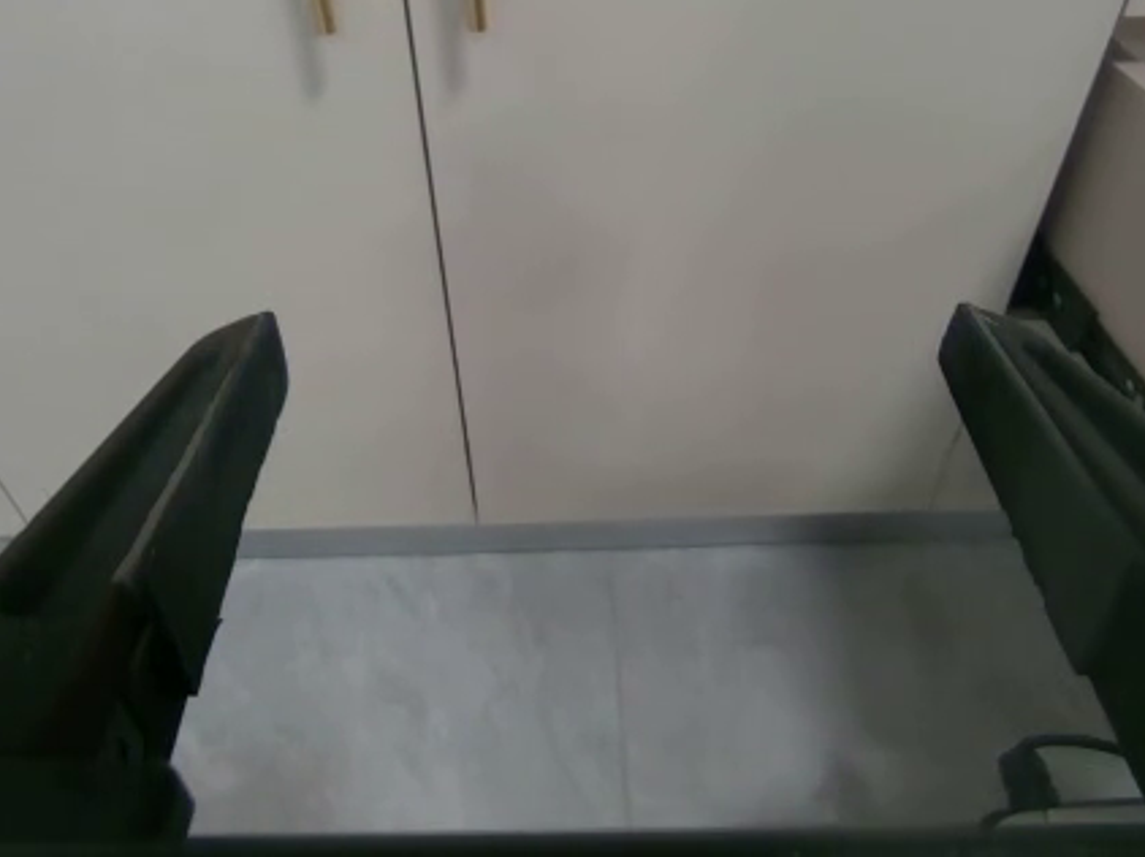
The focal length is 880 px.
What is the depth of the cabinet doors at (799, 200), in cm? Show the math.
Actual size ~ 38.5 cm
Endpoints: (443, 200), (1043, 200)
Size in pixels = 1043 - 443 = 600 px
Depth = focal length * actual size / size in pixels = 880 * 38.5 / 600 = 56.5 cm
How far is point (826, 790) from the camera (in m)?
0.706
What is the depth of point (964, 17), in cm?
48.3
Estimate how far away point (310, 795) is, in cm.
70.7
